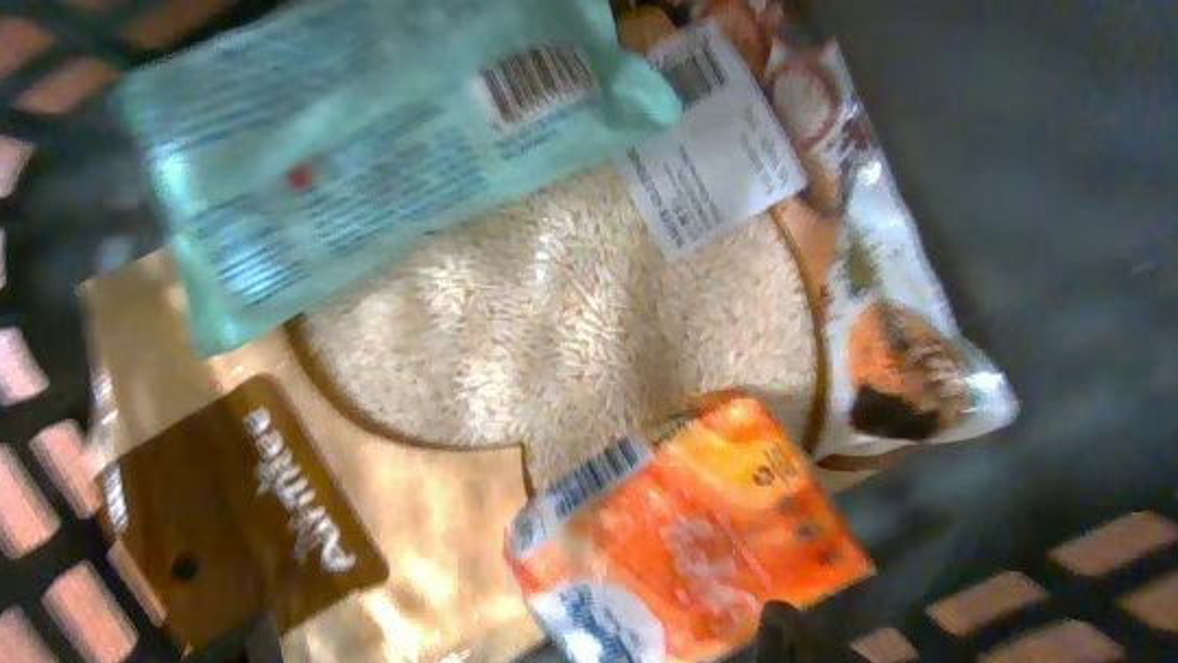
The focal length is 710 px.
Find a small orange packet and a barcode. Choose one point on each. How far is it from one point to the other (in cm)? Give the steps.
Small orange packet: at (688, 531), depth ~ 16.1 cm
Barcode: at (537, 79), depth ~ 15.0 cm
Offset across the image ~ 10.4 cm
Depth offset = 16.1 - 15.0 = 1.1 cm
Total distance = sqrt(offset across the image**2 + depth offset**2) = sqrt(10.4**2 + 1.1**2) = 10.5 cm
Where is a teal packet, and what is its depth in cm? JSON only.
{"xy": [437, 105], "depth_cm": 15.2}
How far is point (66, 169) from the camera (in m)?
0.186
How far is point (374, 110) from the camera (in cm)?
15.3
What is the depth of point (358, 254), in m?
0.168
